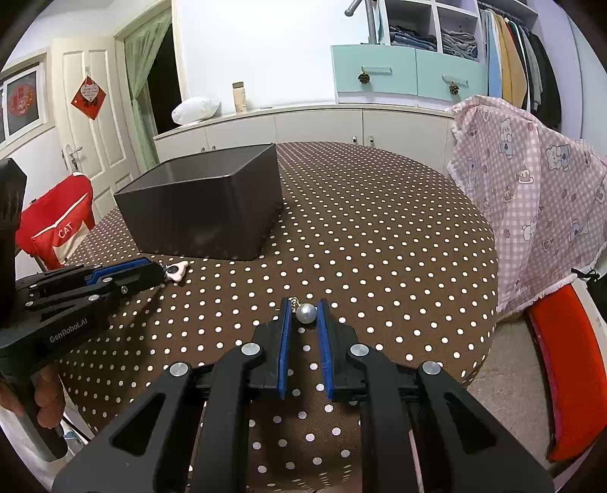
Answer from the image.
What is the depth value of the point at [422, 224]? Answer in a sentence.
From the look of it, the point at [422, 224] is 0.188 m from the camera.

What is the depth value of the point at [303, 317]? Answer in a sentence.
From the look of it, the point at [303, 317] is 0.121 m from the camera.

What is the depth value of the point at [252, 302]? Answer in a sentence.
From the look of it, the point at [252, 302] is 0.142 m from the camera.

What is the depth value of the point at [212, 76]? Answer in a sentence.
From the look of it, the point at [212, 76] is 1.184 m from the camera.

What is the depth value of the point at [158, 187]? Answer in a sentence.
From the look of it, the point at [158, 187] is 0.146 m from the camera.

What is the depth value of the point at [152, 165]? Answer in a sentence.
From the look of it, the point at [152, 165] is 1.941 m from the camera.

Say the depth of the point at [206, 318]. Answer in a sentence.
The camera depth at the point at [206, 318] is 0.133 m.

